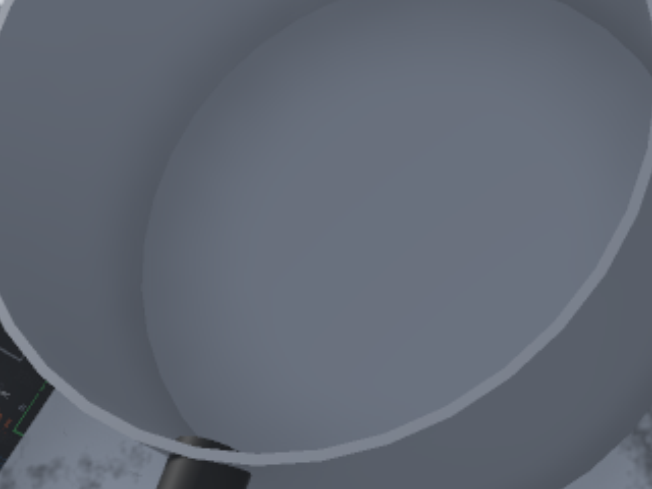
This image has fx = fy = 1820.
Depth of the pot at <333, 188> from the viewer?
1) 97.3 in
2) 11.7 in
3) 48.1 in
4) 23.7 in
4
What's the distance to the spot at <379, 121> from the camera position?
1) 191.4 in
2) 47.8 in
3) 23.9 in
4) 95.6 in
3
How far into the scene is the spot at <624, 149>, counting from the camera?
1) 10.7 in
2) 22.6 in
2
Find the distance between the spot at <526, 47> and the camera.
1) 7.6 in
2) 23.5 in
3) 16.2 in
4) 11.1 in
2
Quick one: depth of the spot at <353, 435>?
1) 37.5 in
2) 22.5 in
2
Can you estimate how far the spot at <526, 47> is from the pot at <333, 188>?
1) 3.1 in
2) 1.5 in
1
So how far away from us is the spot at <286, 274> in this picture?
1) 111.8 in
2) 23.5 in
3) 51.3 in
2
Please tell me the depth of the spot at <274, 243> as seen from the camera.
1) 50.6 in
2) 23.7 in
3) 34.7 in
2
